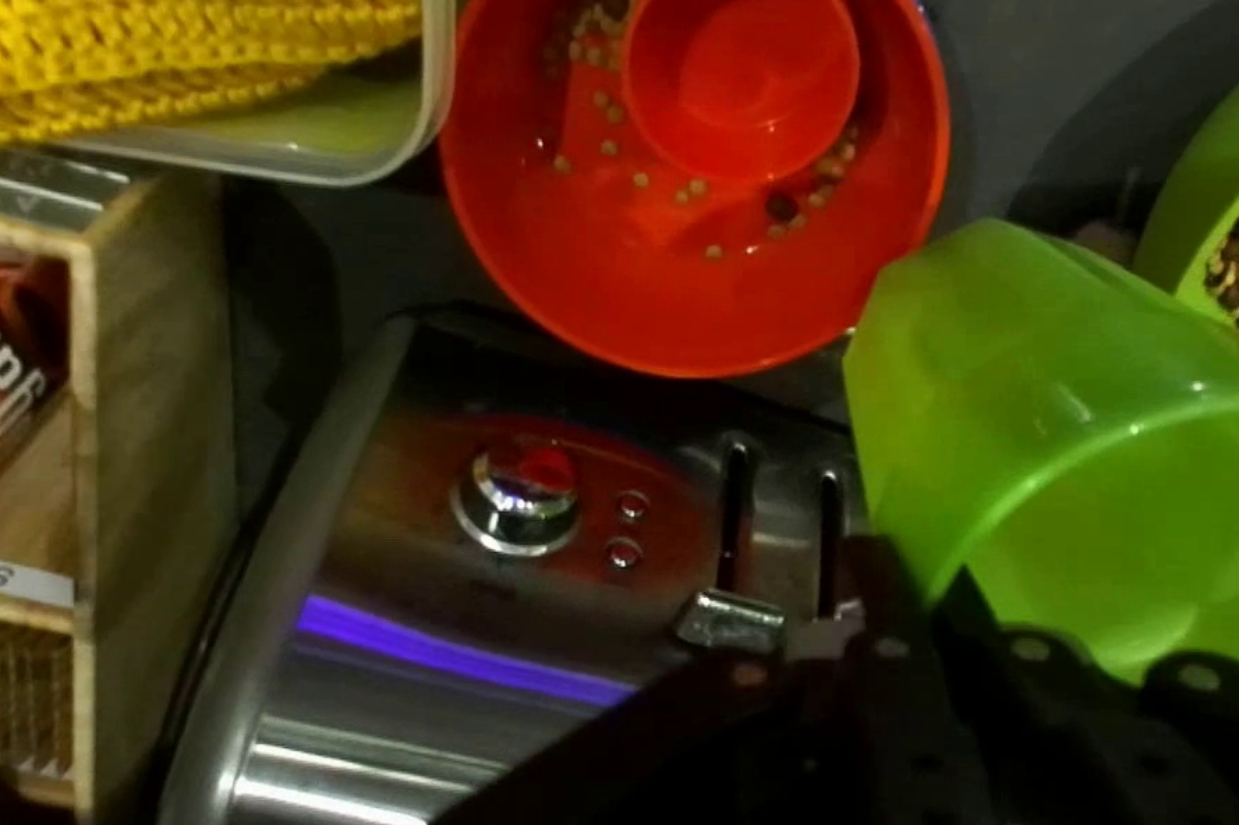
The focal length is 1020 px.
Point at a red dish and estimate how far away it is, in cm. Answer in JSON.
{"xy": [686, 290], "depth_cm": 34.3}
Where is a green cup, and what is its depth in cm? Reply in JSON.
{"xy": [1182, 506], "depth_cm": 20.0}
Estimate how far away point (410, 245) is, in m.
0.362
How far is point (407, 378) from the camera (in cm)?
32.4
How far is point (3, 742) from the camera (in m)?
0.353
